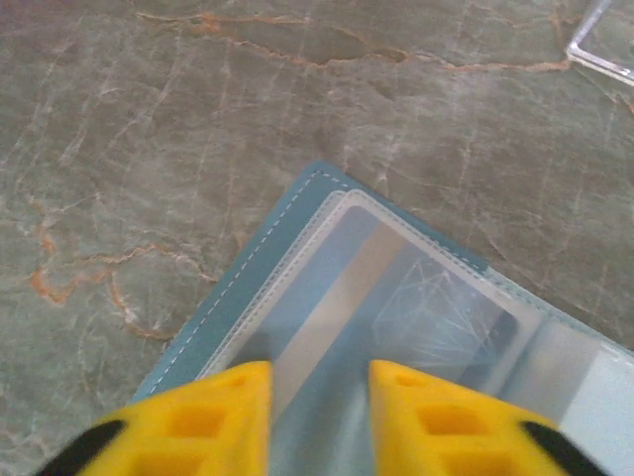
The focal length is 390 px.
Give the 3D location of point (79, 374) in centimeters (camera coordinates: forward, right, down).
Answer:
(10.6, -6.7, 3.8)

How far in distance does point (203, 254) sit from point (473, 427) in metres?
0.08

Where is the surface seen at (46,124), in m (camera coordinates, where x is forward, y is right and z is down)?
(0.129, -0.092, -0.037)

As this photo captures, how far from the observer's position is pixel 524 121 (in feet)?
0.39

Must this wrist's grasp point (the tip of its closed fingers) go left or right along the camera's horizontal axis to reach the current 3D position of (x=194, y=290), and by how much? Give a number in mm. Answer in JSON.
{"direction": "left", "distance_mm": 36}

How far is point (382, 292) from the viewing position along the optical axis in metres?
0.11

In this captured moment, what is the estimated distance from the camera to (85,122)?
12.8cm

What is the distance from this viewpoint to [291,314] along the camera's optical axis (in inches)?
4.20

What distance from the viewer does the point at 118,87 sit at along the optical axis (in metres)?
0.13

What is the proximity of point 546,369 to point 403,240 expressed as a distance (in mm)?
50

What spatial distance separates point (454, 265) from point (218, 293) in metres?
0.07

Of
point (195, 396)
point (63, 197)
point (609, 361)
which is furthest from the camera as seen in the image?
point (63, 197)

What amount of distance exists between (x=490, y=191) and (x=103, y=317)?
118mm

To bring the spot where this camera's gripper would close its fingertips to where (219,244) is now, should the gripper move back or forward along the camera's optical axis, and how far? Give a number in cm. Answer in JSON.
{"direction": "forward", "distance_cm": 2.0}

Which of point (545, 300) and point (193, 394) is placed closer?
point (193, 394)

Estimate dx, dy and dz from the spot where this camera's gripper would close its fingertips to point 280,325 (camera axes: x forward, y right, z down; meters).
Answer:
(0.013, -0.011, -0.010)

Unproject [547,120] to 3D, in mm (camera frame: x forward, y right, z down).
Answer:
(119, 70, -35)

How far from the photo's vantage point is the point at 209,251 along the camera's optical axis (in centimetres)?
11.3

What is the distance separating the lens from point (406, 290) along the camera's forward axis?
107 mm

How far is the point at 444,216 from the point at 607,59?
7.6 cm

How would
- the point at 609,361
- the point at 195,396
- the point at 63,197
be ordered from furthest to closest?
the point at 63,197 → the point at 609,361 → the point at 195,396

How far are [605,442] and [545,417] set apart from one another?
0.01 m

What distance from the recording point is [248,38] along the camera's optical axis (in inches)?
5.26

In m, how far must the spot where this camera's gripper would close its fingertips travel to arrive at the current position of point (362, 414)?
0.02

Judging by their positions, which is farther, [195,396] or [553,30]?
[553,30]

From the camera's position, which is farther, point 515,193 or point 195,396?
point 515,193

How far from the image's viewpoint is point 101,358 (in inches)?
4.20
